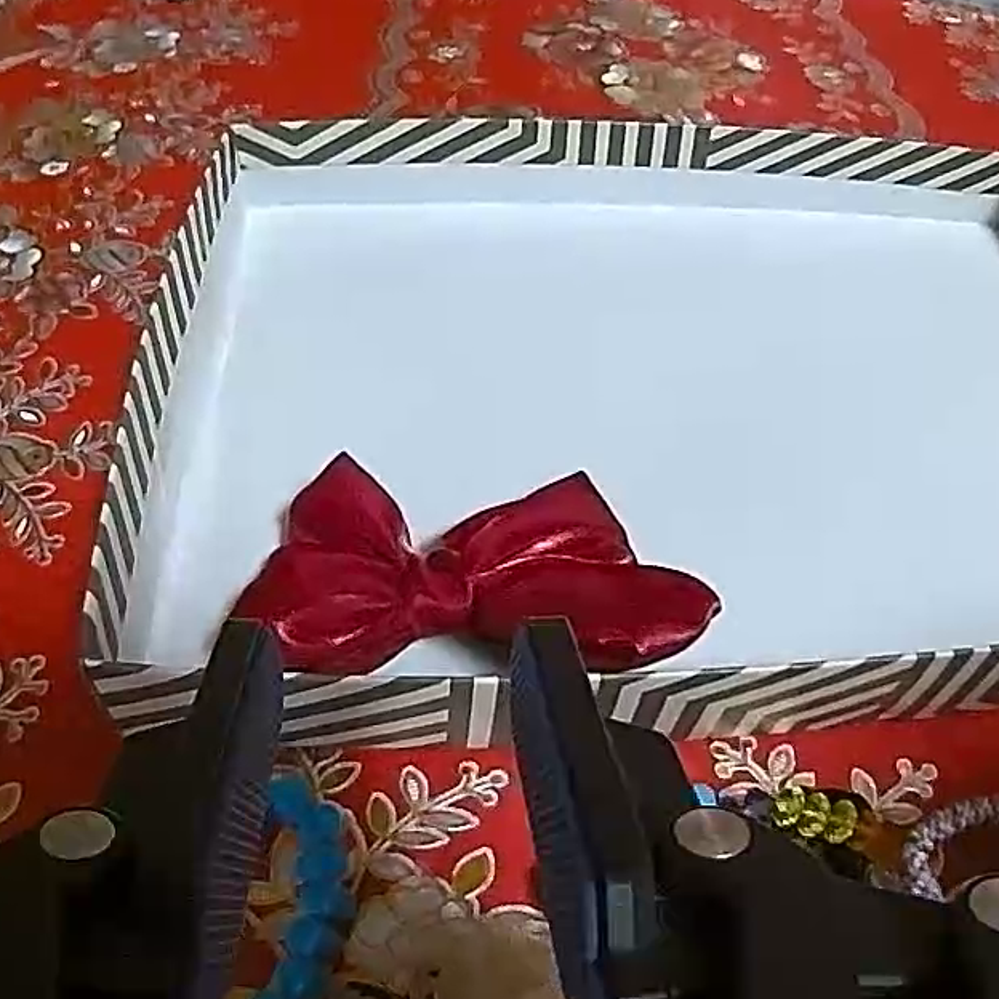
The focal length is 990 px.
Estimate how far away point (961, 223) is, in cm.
36.4
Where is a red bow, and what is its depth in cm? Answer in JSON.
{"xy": [349, 588], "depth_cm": 22.7}
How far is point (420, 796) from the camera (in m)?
0.210
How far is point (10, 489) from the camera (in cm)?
27.8
